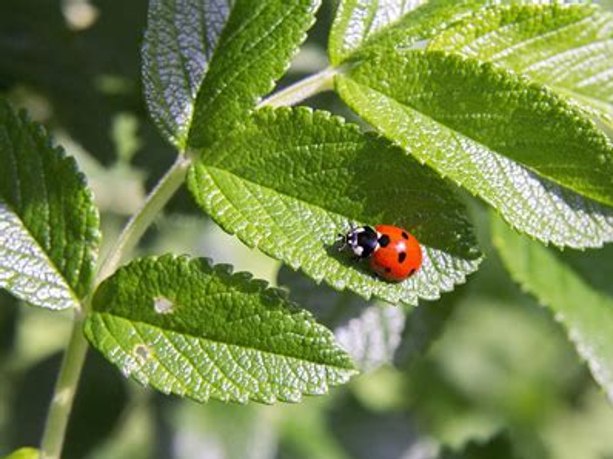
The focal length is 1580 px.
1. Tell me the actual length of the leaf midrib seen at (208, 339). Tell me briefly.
Somewhere around 2.5 cm.
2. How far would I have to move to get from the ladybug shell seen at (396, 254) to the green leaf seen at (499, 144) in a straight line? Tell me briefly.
Best guess: 1.4 cm.
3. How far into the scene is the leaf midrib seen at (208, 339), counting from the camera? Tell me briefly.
I'd say 14.3 cm.
